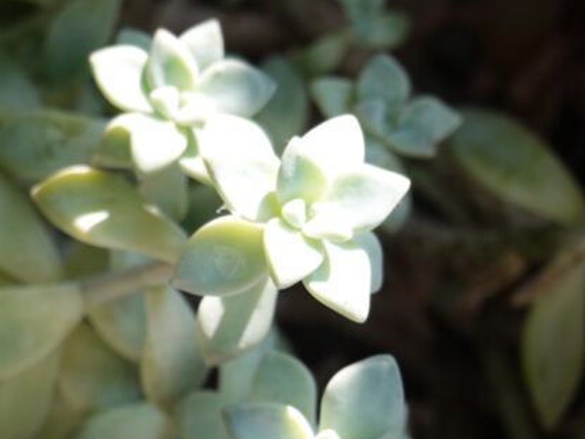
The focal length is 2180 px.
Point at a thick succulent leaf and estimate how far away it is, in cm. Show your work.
Location: (107, 213)
Edges: (39, 184), (181, 244)
Span in pixels = sqrt((181 - 39)^2 + (244 - 184)^2) = 154 px
Physical span ≈ 3.2 cm
Distance from the camera = focal length * physical span / span in pixels = 2180 * 3.2 / 154 = 45.3 cm
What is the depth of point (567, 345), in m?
0.539
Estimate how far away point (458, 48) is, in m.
0.652
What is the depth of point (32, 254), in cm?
49.2
